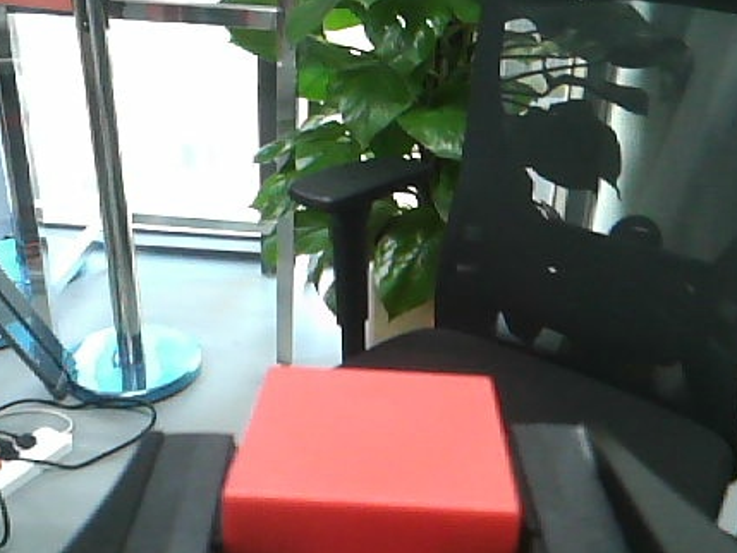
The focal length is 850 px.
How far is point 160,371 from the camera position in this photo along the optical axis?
1861 mm

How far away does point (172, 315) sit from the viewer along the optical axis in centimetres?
216.3

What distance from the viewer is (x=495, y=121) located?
1167 mm

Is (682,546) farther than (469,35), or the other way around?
(469,35)

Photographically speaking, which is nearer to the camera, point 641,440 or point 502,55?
point 641,440

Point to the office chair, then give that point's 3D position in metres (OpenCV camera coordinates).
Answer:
(634, 213), at (0.348, -0.083, 1.110)

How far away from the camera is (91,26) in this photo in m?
1.532

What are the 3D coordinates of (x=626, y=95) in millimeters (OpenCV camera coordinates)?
(331, -234, 1090)

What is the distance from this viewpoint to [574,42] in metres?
1.106

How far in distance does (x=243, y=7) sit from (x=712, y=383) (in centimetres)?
106.0

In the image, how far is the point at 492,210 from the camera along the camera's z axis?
3.882ft

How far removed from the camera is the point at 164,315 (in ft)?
7.096

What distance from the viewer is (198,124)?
2300 mm

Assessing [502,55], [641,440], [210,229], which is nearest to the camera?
[641,440]

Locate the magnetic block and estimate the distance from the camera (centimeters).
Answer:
(375, 531), 8.7 centimeters

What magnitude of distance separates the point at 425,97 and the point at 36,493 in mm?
992

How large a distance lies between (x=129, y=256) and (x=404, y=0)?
2.647 ft

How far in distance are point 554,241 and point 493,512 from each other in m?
1.104

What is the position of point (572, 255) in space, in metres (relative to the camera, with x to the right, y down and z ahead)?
(0.277, -0.030, 1.151)
